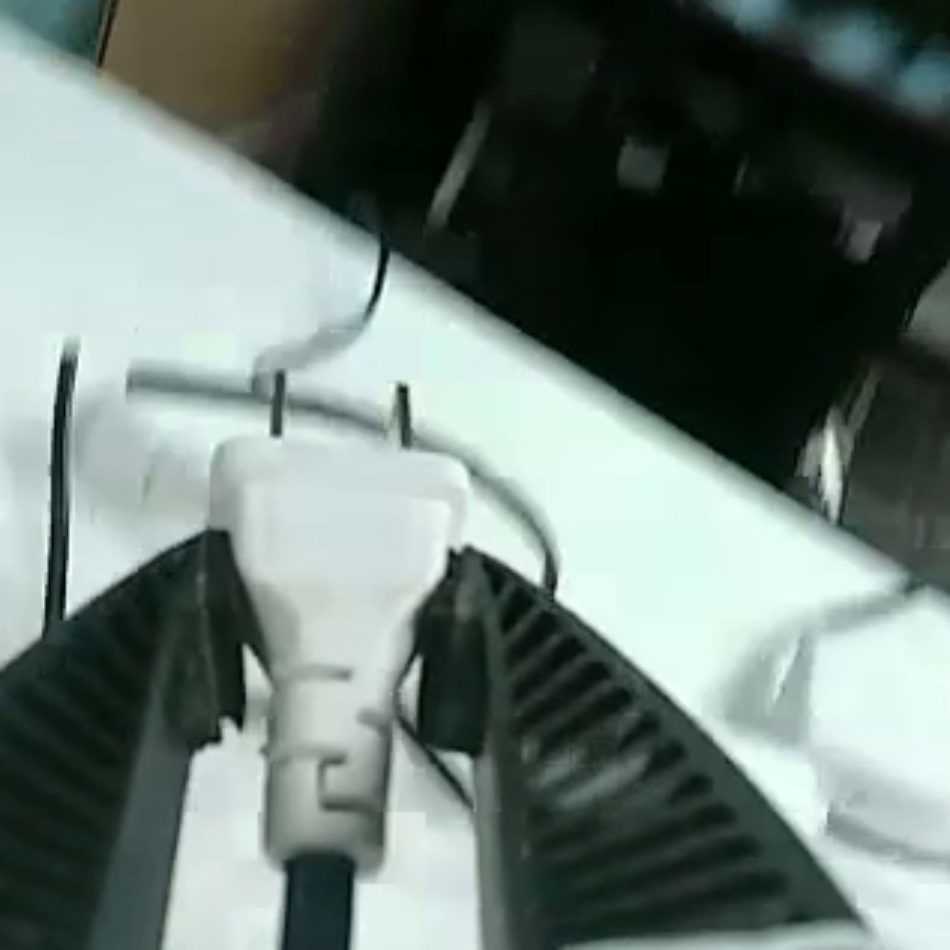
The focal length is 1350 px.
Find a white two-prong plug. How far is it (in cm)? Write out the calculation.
Position in the image: (322, 531)
Edge pixels: (298, 854), (343, 443)
Size in the image = sqrt((343 - 298)^2 + (854 - 443)^2) = 413 px
Actual size ≈ 4.1 cm
Depth = focal length * actual size / size in the image = 1350 * 4.1 / 413 = 13.4 cm
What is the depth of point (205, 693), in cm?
11.8
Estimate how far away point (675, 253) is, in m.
1.604
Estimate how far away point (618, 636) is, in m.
0.424
